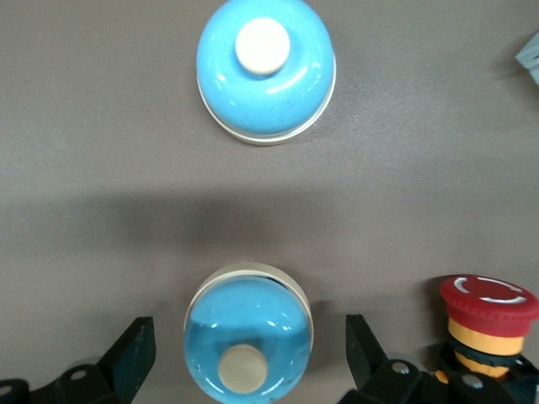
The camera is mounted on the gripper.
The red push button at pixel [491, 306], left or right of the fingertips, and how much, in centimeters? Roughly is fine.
right 10 cm

